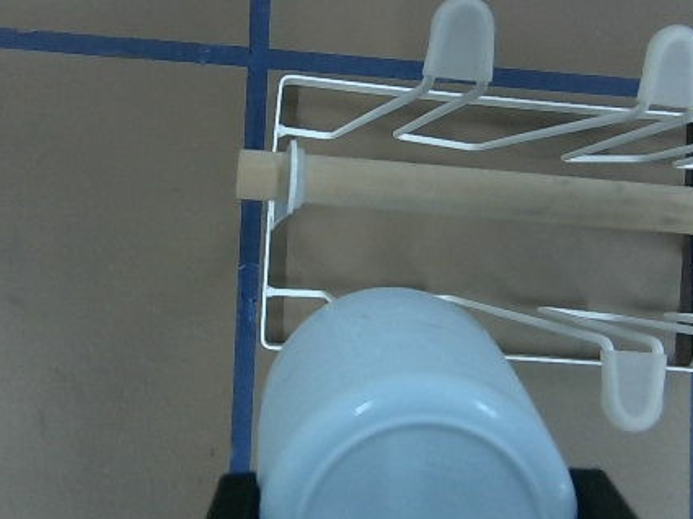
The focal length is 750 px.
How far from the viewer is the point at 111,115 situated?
14.34 inches

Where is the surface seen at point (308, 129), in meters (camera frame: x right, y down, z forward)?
(-0.019, -0.065, 0.373)

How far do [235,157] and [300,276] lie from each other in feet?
0.219

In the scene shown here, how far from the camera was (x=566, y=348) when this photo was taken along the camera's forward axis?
1.273ft

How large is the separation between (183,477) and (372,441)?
0.259 meters

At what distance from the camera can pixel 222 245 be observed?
0.370 metres

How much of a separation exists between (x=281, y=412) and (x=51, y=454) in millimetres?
252

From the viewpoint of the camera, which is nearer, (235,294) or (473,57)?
(473,57)

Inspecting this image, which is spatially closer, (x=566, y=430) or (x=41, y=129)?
(x=41, y=129)

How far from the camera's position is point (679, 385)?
1.295 feet

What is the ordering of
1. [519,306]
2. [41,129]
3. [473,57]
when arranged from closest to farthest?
[473,57] < [41,129] < [519,306]

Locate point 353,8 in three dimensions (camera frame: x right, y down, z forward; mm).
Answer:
(3, -127, 377)

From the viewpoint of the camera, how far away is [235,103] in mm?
370

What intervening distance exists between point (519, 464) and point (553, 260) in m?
0.267

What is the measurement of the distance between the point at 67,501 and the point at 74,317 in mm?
87

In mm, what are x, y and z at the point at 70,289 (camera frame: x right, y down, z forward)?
(-131, 14, 362)

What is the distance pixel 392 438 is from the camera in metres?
0.134

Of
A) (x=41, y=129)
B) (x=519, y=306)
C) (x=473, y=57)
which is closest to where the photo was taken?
(x=473, y=57)

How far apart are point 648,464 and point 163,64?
1.048 ft

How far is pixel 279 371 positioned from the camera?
0.565 ft

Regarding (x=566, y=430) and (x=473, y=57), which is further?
(x=566, y=430)

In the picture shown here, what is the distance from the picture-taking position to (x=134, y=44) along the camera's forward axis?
365 millimetres

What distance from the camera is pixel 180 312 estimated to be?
0.368 m
